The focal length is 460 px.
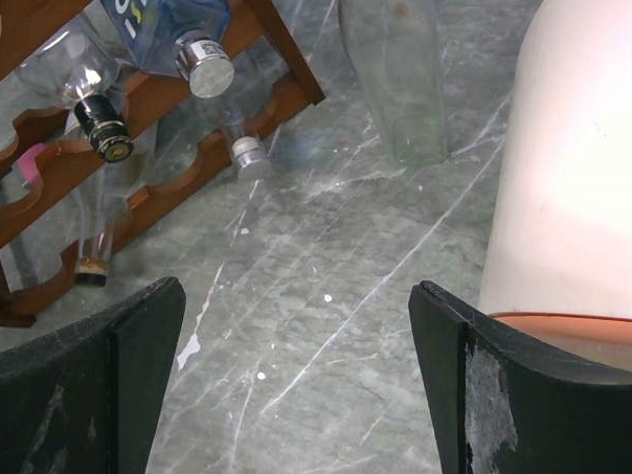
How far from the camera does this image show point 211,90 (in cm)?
31.1

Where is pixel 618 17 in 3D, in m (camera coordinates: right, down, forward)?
(0.118, -0.086, 0.175)

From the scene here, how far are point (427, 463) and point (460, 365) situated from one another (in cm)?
30.8

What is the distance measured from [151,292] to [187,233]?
36.7 centimetres

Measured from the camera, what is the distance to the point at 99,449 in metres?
0.09

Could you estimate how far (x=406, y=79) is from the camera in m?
0.28

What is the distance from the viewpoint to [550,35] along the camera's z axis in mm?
212

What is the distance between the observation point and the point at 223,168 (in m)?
0.48

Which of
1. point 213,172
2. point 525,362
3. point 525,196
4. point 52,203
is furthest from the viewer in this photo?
point 213,172

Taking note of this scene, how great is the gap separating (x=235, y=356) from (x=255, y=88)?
0.853 ft

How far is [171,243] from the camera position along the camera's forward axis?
48.6 cm

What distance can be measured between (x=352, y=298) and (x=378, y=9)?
24.5 centimetres

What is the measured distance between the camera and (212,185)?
1.597 ft

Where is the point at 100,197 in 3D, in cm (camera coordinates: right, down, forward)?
(-22.2, -4.1, 46.4)

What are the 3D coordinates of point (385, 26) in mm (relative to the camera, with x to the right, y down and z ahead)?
(38, -115, 246)

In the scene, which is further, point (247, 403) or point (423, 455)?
point (247, 403)

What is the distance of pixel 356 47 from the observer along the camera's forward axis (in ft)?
0.87

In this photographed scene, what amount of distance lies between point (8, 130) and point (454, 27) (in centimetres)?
58.9

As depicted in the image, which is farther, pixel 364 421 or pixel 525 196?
pixel 364 421

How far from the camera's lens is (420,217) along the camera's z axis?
16.09 inches

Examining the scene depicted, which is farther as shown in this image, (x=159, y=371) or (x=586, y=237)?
(x=586, y=237)

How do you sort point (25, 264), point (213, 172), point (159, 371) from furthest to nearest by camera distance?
point (25, 264)
point (213, 172)
point (159, 371)

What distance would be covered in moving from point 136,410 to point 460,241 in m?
0.33
